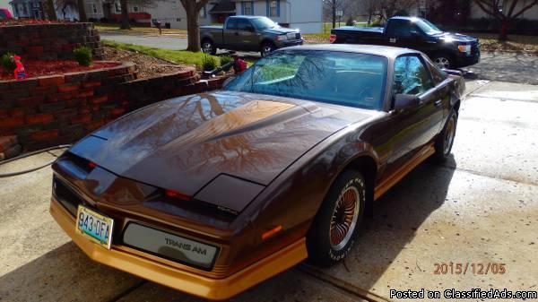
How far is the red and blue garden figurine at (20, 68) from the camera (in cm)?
500.4
